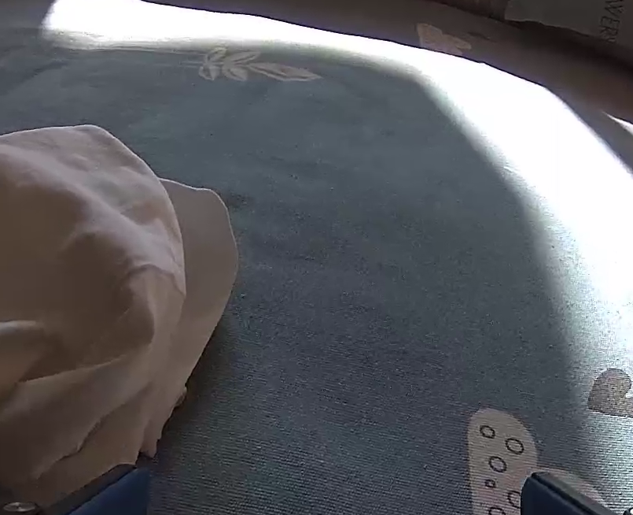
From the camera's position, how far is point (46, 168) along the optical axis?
0.200 meters

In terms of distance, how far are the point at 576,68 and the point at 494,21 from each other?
17.2cm

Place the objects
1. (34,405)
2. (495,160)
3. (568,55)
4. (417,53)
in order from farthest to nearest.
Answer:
(568,55) > (417,53) > (495,160) > (34,405)

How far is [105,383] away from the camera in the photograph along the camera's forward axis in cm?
18.2

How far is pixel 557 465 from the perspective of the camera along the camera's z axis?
0.777 feet

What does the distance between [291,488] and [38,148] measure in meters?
0.163

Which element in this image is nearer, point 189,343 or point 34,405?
point 34,405

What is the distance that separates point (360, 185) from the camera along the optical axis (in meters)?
0.385

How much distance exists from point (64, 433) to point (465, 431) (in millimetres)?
168

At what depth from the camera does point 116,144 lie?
21.8cm

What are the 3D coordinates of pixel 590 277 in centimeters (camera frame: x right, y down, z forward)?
(17.7, 0.9, 35.2)

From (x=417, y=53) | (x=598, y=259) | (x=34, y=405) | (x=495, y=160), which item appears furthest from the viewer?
(x=417, y=53)

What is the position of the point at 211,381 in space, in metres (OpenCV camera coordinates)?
(-0.045, 0.053, 0.247)

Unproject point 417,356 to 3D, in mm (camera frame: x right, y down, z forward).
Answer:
(49, 47, 278)

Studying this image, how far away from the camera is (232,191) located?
14.11 inches

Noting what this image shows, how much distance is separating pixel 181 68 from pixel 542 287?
36.1 cm

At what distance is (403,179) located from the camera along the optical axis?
40.1cm

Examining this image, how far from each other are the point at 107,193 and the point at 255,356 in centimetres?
10.2

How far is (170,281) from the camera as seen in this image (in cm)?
21.1

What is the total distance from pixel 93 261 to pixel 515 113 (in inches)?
18.48

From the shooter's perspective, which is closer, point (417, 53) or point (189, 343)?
point (189, 343)

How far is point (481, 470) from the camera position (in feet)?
0.761

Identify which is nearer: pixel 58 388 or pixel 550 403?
pixel 58 388
